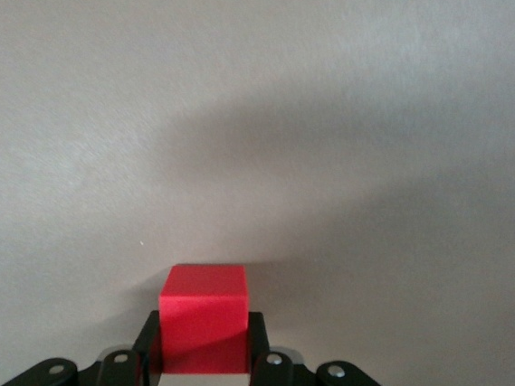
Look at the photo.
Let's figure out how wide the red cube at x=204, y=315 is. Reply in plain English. Maybe 0.035 m.
